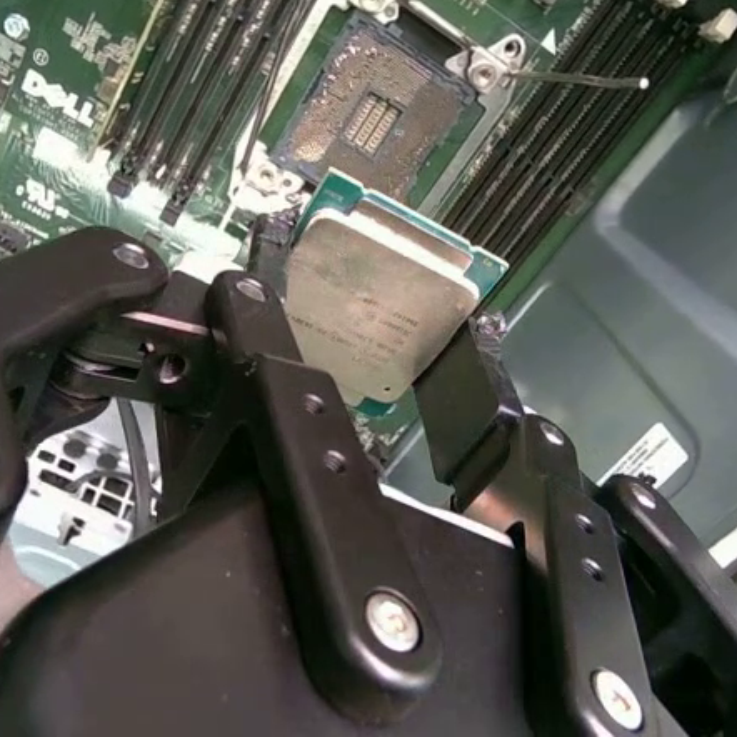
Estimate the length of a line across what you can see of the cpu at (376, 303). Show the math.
Actual size ≈ 4.0 cm
Opposite edges: (289, 255), (446, 343)
Size in the image = sqrt((446 - 289)^2 + (343 - 255)^2) = 180 px
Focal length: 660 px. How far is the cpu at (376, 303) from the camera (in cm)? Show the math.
Depth = focal length * actual size / size in the image = 660 * 4.0 / 180 = 14.7 cm
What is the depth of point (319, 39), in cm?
22.4
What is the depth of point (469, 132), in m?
0.240
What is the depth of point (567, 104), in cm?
23.5
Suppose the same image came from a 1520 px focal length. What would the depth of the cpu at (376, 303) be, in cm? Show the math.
Depth = focal length * actual size / size in the image = 1520 * 4.0 / 180 = 33.8 cm
